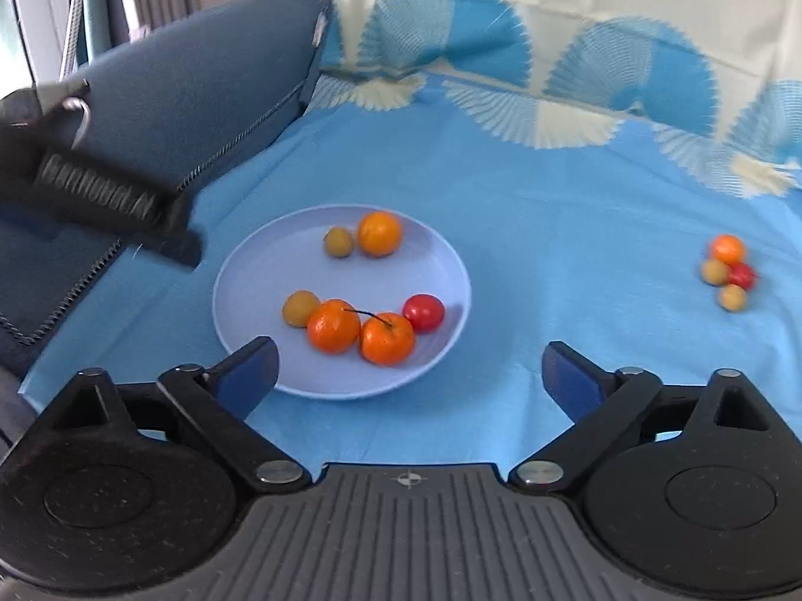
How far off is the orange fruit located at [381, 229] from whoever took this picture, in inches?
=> 14.3
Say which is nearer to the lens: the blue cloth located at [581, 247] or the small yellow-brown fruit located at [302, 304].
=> small yellow-brown fruit
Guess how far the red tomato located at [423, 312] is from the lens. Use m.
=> 0.310
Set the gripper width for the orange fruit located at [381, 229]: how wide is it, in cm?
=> 3.7
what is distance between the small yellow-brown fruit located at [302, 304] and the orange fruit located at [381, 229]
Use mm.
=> 92
